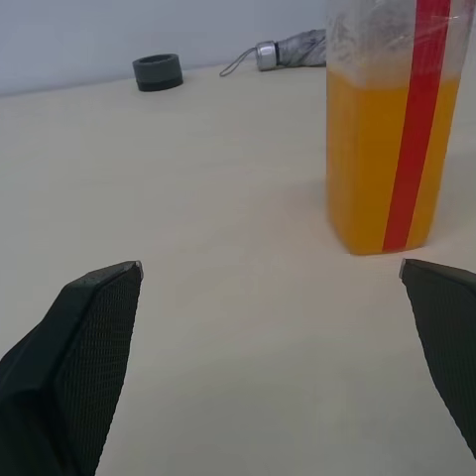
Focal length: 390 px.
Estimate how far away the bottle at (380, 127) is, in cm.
17.5
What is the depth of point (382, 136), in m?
0.16
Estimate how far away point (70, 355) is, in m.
0.06
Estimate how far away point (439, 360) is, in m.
0.08
